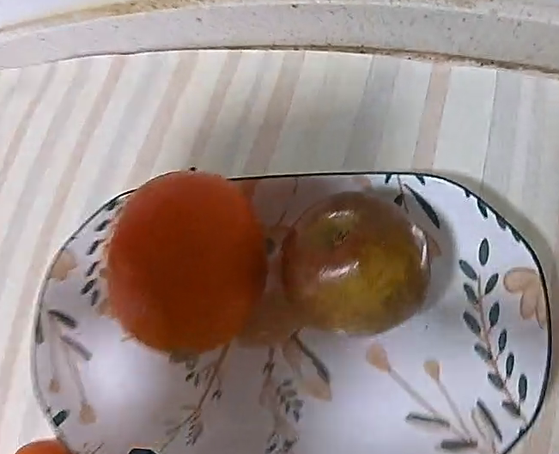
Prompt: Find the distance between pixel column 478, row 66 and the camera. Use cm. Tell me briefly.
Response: Roughly 30.7cm.

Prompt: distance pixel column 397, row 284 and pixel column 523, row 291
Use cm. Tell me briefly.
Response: Approximately 6.6cm.

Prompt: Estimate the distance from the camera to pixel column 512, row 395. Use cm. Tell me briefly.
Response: Estimated at 21.1cm.

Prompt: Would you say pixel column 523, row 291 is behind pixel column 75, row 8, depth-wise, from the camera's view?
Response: No.

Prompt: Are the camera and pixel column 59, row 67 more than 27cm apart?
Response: Yes.

